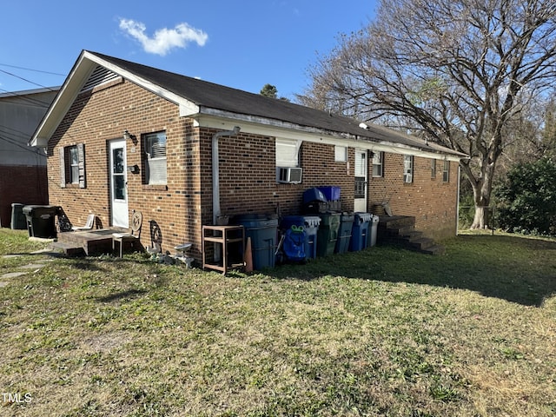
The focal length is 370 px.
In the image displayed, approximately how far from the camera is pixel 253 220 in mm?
6895

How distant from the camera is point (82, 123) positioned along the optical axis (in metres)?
9.94

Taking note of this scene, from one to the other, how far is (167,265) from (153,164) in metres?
2.27

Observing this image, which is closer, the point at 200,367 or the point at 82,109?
the point at 200,367

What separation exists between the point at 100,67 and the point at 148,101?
98.3 inches

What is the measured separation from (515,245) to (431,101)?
8423 mm

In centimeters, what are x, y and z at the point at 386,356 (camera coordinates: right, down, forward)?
(108, 148, 366)

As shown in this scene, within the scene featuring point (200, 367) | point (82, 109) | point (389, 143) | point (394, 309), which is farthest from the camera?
point (389, 143)

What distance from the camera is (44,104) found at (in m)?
16.1

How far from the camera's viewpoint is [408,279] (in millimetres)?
7090

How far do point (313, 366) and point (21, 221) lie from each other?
14.2m

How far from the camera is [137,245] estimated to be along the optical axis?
8258 millimetres

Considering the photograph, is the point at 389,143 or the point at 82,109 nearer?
the point at 82,109

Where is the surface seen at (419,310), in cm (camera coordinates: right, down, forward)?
(200, 144, 517)

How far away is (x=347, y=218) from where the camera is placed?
903 cm

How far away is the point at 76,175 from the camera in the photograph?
10.7 metres

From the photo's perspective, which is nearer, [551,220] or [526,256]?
[526,256]

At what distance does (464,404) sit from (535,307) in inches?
150

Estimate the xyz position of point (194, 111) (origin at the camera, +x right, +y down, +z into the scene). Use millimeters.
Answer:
(-1470, -1698, 6410)

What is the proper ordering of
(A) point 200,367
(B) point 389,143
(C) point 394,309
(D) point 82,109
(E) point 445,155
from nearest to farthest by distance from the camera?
(A) point 200,367 < (C) point 394,309 < (D) point 82,109 < (B) point 389,143 < (E) point 445,155

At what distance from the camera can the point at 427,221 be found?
566 inches

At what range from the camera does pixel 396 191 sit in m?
12.5

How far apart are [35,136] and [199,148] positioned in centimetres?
767
